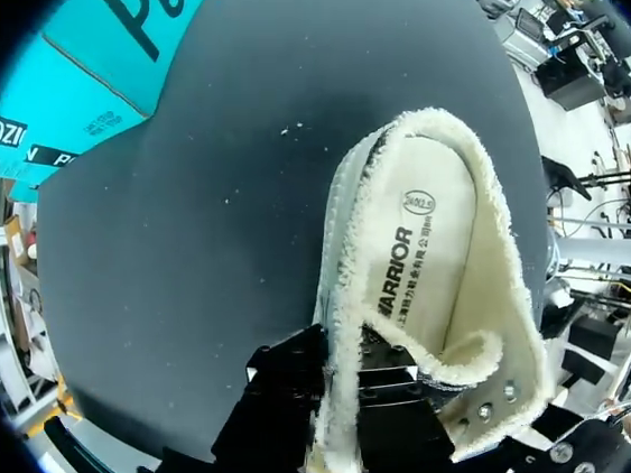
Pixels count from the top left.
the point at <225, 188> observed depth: 15 cm
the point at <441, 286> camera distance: 13 cm
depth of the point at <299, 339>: 9 cm
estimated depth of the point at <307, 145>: 16 cm
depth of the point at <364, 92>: 16 cm
